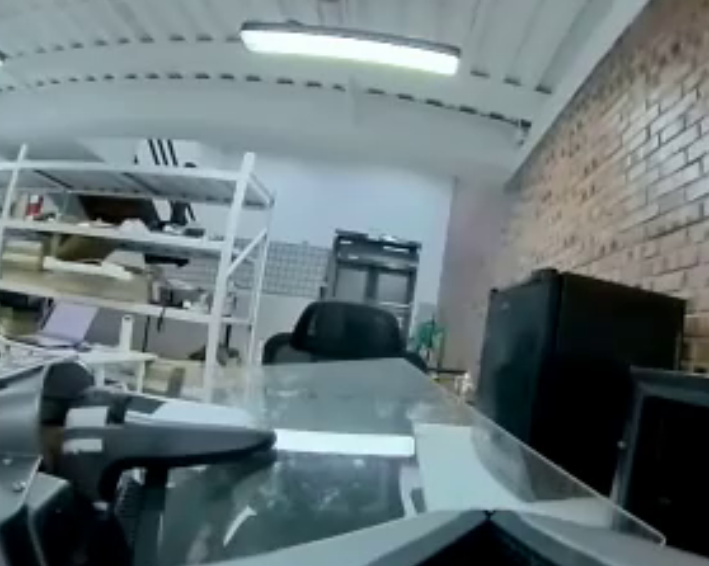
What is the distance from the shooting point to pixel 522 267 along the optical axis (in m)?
2.194

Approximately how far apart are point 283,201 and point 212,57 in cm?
227.6

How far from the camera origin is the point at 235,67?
2.865 metres

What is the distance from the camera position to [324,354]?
1196 mm

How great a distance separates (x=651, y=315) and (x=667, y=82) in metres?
0.828

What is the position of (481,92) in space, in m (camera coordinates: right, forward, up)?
(0.817, 2.508, 1.378)

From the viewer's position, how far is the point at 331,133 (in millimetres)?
2965

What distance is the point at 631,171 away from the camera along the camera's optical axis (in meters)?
1.056

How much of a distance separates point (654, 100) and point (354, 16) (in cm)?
191.9

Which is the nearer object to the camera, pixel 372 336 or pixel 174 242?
pixel 372 336

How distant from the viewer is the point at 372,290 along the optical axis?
5.031 meters

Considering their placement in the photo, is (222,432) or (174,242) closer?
(222,432)

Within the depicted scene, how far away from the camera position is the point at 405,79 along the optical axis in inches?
103.65

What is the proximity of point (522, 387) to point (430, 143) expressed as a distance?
2514mm

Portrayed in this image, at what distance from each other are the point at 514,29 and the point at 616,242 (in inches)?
63.37

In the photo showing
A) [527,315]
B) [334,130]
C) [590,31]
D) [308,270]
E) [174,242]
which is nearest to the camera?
[527,315]

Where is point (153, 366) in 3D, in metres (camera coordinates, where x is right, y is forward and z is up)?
(-1.166, 2.218, -0.446)

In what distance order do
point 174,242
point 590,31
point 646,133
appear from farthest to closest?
point 174,242, point 590,31, point 646,133

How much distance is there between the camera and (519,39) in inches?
78.41

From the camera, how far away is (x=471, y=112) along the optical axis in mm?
2852

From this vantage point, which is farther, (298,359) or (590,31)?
(590,31)

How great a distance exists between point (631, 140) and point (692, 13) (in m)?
0.477

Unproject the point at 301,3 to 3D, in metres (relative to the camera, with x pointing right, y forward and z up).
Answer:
(-0.423, 2.200, 1.681)
